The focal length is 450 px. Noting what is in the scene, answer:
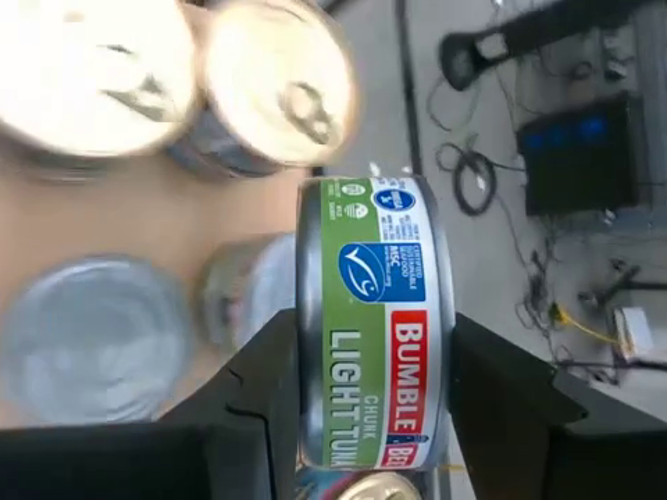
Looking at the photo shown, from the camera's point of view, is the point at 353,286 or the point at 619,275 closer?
the point at 353,286

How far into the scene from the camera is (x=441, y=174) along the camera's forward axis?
1811mm

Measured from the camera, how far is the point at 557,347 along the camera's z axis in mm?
2372

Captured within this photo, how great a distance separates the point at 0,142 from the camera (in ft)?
0.692

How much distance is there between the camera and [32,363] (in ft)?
0.630

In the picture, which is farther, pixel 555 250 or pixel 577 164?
pixel 555 250

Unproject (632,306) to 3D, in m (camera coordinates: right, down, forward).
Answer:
(1.786, 0.335, 2.660)

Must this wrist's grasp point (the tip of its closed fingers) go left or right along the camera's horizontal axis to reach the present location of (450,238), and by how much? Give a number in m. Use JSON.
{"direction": "right", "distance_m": 0.468}

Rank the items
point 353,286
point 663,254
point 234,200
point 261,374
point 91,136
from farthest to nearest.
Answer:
1. point 663,254
2. point 234,200
3. point 91,136
4. point 353,286
5. point 261,374

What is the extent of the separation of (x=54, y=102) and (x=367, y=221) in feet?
0.410

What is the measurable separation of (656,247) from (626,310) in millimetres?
587

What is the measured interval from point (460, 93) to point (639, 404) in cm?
246.5

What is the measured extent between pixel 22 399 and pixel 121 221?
0.097 meters

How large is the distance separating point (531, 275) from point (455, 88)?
39.21 inches

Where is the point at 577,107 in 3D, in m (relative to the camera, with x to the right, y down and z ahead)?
(1.100, -0.642, 2.019)

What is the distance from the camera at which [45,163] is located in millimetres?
221

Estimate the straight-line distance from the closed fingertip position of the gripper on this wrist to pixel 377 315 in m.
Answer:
0.014

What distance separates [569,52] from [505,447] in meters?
2.833

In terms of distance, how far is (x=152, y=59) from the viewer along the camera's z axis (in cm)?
17.6

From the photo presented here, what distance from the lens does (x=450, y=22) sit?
188.8 cm

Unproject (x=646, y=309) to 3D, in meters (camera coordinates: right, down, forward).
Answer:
(1.978, 0.373, 2.813)

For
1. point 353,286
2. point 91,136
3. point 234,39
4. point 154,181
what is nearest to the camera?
point 353,286

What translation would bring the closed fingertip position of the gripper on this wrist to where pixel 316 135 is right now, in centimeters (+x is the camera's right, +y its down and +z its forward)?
(-2.0, -7.6, 11.6)

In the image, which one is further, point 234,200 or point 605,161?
point 605,161

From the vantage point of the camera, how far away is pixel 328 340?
3.75 inches

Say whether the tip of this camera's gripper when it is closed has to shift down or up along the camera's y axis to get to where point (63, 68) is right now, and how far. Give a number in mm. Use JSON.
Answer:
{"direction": "up", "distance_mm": 83}

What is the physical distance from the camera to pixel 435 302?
0.096m
